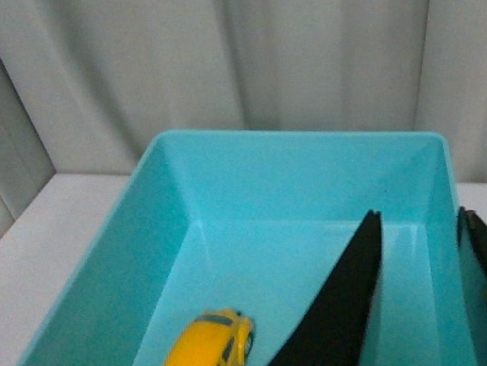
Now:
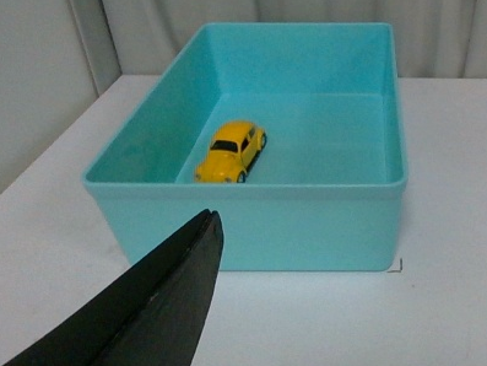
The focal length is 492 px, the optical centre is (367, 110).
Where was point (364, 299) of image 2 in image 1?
out of view
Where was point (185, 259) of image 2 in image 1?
on the gripper
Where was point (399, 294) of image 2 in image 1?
out of view
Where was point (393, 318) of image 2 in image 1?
out of view
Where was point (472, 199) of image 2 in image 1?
out of view
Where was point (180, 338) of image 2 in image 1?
on the gripper
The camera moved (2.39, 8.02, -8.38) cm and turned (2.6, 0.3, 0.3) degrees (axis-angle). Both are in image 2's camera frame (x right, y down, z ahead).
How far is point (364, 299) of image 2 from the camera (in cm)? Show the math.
Match in image 1: out of view, so can't triangulate
Estimated depth ≈ 38.2 cm
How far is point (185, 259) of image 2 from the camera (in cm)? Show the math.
Match in image 1: it moves with the camera, so can't triangulate
Estimated depth ≈ 8.3 cm
